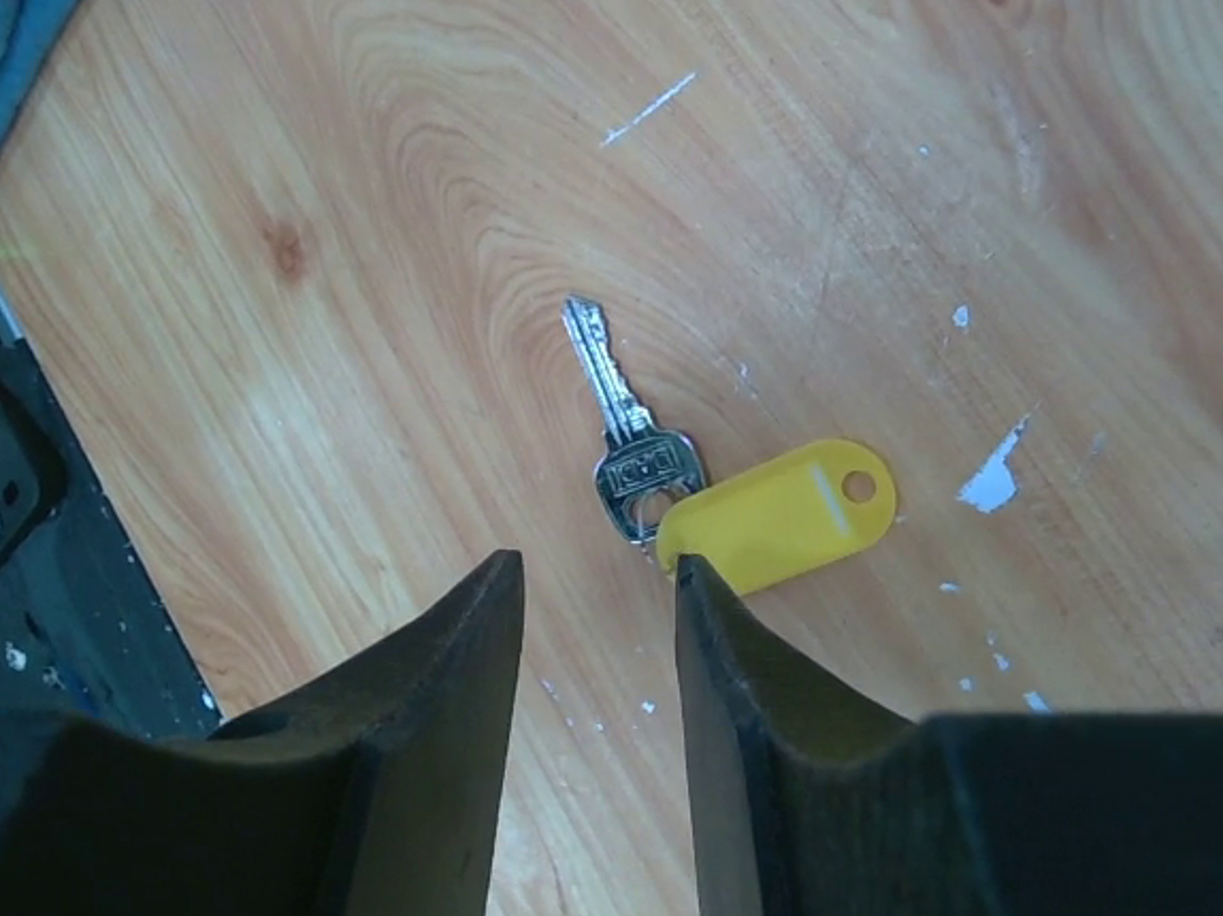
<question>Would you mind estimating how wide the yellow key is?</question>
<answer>~2.1 cm</answer>
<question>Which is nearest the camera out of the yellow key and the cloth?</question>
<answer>the yellow key</answer>
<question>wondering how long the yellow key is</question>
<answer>~4.8 cm</answer>
